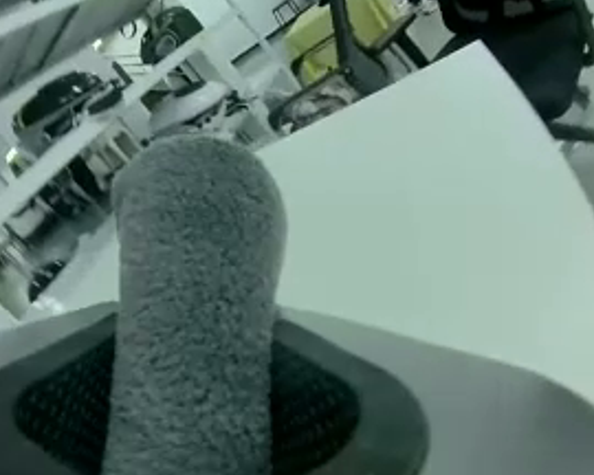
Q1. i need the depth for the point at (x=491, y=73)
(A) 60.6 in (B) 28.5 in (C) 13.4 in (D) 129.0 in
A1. (C) 13.4 in

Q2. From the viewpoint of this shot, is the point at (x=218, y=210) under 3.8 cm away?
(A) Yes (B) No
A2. (B) No

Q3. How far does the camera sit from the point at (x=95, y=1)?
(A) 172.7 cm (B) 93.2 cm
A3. (B) 93.2 cm

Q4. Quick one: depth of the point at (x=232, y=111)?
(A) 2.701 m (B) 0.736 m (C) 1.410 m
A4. (C) 1.410 m

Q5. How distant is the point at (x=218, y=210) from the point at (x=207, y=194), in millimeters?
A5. 5 mm

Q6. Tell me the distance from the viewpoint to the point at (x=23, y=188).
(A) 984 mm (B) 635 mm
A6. (B) 635 mm

